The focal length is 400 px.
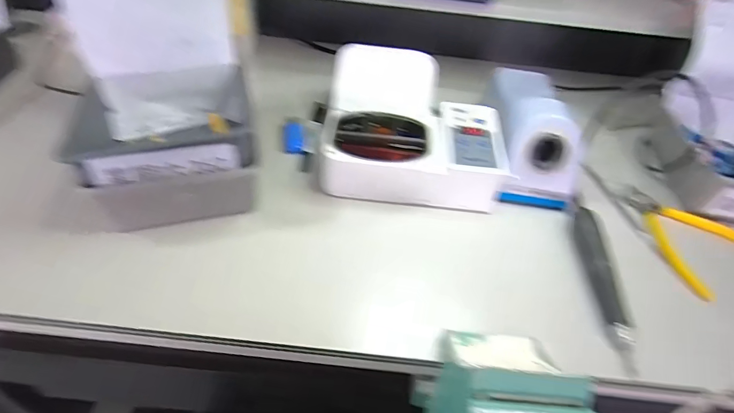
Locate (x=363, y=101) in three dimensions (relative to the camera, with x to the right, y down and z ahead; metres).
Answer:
(-0.004, -0.133, 0.509)

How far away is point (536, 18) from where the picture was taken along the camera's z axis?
0.561 meters

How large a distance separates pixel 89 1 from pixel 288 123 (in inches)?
9.00

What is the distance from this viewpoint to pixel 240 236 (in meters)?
0.415

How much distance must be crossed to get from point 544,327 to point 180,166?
366mm

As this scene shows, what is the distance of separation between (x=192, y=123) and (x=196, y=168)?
13.8cm

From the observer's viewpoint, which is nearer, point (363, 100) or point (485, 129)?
point (485, 129)

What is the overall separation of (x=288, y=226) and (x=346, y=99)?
180 millimetres

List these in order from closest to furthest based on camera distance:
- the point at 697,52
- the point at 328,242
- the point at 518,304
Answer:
1. the point at 518,304
2. the point at 328,242
3. the point at 697,52

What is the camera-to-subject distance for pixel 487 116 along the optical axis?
1.510 ft

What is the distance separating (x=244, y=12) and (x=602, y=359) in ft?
1.935

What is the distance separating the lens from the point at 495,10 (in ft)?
1.851

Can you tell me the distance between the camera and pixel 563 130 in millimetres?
425

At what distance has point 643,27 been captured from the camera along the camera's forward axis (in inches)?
20.20

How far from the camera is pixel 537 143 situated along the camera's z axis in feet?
1.402

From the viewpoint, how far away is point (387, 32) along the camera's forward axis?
737mm

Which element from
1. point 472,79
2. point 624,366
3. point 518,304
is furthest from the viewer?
point 472,79

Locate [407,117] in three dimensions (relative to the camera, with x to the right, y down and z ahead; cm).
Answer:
(4.7, -10.2, 46.1)

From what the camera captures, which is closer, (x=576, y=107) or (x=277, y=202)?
(x=277, y=202)

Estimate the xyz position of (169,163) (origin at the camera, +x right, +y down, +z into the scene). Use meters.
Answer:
(-0.170, -0.037, 0.344)

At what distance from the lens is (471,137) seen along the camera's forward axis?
1.433 ft

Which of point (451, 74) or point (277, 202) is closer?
point (277, 202)

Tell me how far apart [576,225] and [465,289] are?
13.4cm
